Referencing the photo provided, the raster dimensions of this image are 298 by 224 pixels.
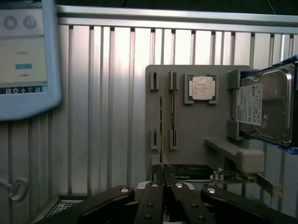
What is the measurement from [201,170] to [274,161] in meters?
0.186

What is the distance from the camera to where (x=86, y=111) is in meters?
0.358

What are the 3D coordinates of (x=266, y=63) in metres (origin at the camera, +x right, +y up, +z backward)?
(0.237, 0.103, -0.365)

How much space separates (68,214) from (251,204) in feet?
0.274

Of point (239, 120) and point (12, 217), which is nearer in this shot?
point (239, 120)

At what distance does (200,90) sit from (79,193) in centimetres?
31.2

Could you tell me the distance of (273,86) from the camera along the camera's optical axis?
241 millimetres

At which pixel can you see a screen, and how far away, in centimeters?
[23,52], 32.0 centimeters

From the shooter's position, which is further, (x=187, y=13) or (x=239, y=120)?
(x=187, y=13)

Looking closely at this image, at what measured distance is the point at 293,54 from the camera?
1.202 ft

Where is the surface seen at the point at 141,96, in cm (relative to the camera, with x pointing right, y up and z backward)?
(-1.4, 3.5, -36.0)

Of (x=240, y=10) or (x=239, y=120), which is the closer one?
(x=239, y=120)

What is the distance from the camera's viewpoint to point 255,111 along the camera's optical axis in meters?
0.278

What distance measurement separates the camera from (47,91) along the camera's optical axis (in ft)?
1.057

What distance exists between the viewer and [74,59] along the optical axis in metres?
0.354

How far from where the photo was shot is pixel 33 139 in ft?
1.174

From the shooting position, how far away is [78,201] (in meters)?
0.354

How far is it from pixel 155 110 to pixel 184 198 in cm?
27.1
